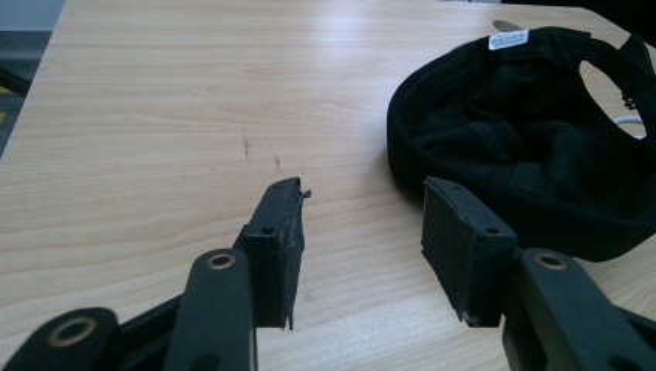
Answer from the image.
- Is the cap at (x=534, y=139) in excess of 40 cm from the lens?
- No
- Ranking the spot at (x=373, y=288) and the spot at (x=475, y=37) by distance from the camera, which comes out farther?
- The spot at (x=475, y=37)
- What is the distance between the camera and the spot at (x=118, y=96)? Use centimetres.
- 25.6 cm
